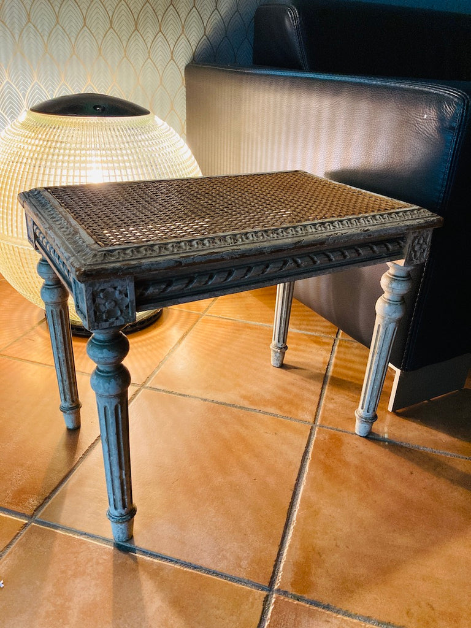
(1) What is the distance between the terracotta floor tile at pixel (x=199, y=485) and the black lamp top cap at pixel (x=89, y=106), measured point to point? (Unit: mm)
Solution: ~627mm
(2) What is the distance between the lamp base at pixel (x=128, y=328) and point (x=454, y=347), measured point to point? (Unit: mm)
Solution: ~586mm
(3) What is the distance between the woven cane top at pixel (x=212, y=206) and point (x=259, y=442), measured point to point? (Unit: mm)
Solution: ~376mm
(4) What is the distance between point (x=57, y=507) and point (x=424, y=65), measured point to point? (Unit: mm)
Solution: ~1099mm
